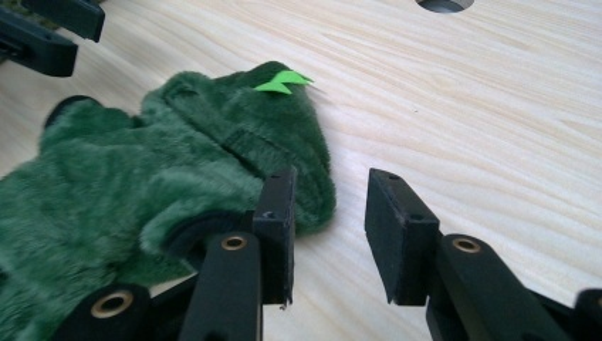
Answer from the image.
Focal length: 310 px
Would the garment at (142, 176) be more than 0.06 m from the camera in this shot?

Yes

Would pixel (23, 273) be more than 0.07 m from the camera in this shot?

Yes

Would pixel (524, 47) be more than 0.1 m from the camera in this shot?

Yes

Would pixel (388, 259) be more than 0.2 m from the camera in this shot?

No

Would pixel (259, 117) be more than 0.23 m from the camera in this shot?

No

